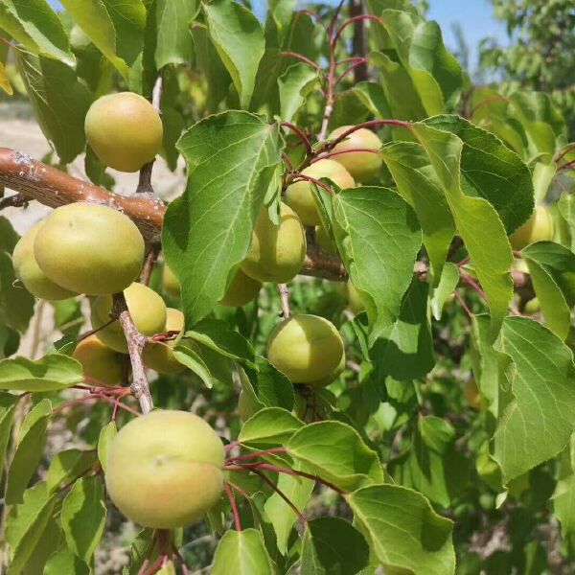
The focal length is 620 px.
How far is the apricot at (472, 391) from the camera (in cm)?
53.2
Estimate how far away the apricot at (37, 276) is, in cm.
29.0
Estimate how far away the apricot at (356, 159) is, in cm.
38.4
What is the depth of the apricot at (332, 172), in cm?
32.5
